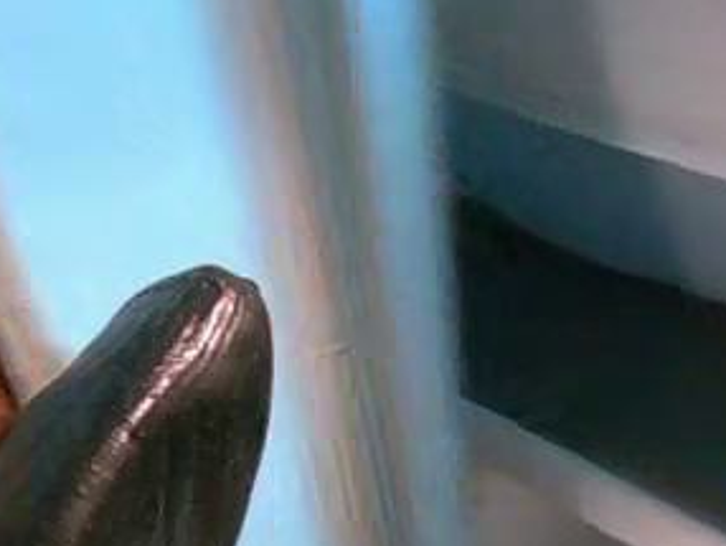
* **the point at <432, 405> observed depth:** 33.8 cm
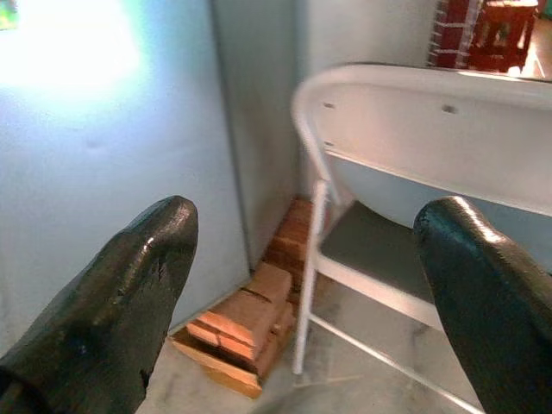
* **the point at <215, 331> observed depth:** 82.0 cm
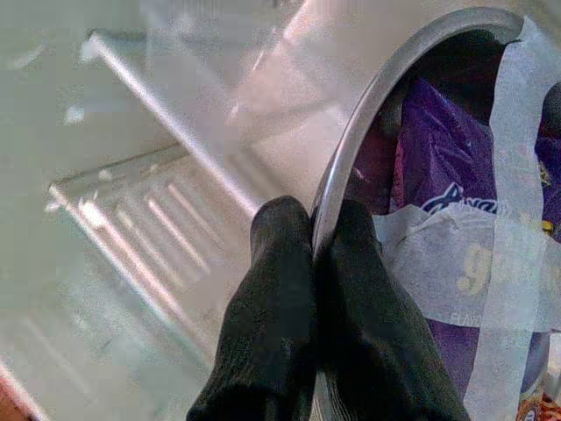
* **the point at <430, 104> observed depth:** 11.1 cm
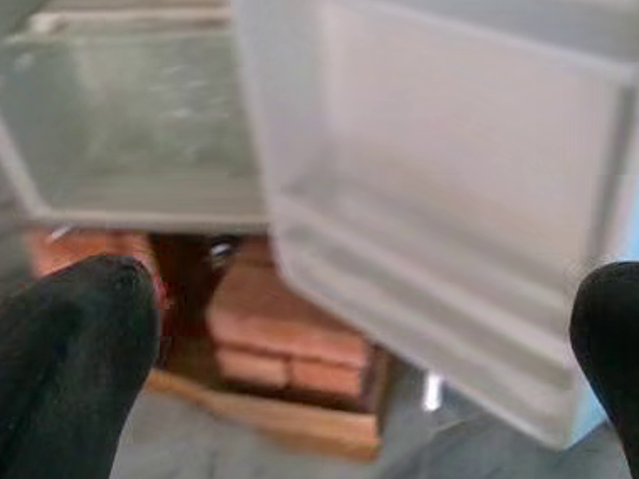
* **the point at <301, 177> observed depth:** 67.5 cm
